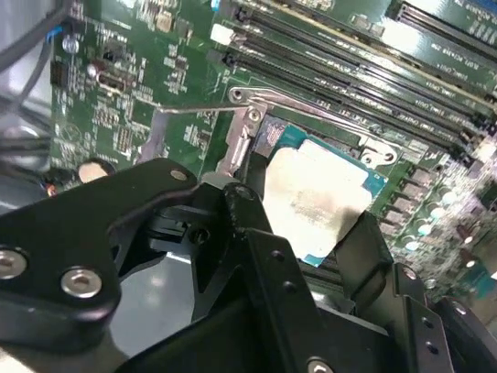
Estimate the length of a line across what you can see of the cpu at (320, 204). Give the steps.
Physical size ≈ 4.2 cm
Edge pixels: (267, 167), (351, 226)
Size in the image = √((351 - 267)² + (226 - 167)²) = 103 px
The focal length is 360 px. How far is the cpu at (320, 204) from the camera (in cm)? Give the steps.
Distance = focal length × physical size / size in the image = 360 × 4.2 / 103 = 14.7 cm
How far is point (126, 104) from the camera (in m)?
0.20
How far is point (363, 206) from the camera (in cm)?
14.5
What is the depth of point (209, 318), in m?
0.07
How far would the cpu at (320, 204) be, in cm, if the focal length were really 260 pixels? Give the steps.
Distance = focal length × physical size / size in the image = 260 × 4.2 / 103 = 10.6 cm
